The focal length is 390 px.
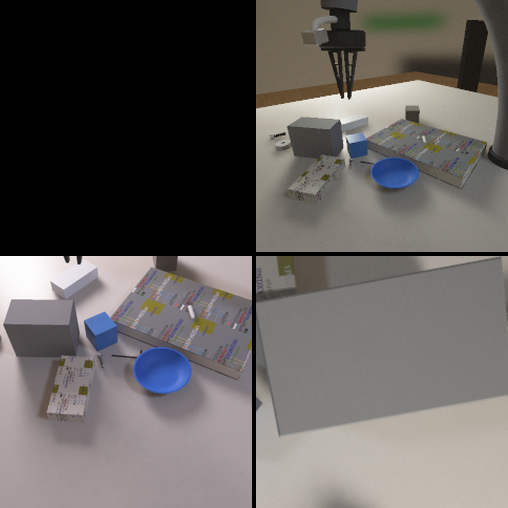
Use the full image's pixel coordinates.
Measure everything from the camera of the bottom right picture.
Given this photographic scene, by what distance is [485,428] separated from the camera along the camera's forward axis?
0.27m

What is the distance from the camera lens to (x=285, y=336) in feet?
0.54

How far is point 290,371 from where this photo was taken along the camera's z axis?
165 mm

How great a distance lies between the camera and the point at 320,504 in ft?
0.83

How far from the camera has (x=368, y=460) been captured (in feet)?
0.85

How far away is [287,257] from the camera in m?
0.22

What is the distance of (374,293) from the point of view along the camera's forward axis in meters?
0.17
